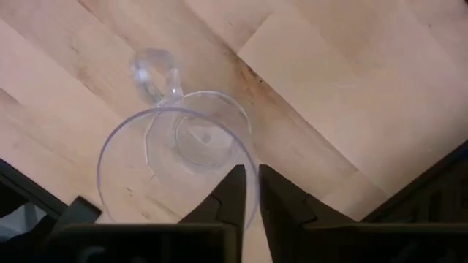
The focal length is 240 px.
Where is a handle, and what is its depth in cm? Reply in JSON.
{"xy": [155, 77], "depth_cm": 16.8}
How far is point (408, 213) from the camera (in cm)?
16.5
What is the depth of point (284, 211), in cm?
7.2
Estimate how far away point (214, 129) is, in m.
0.171
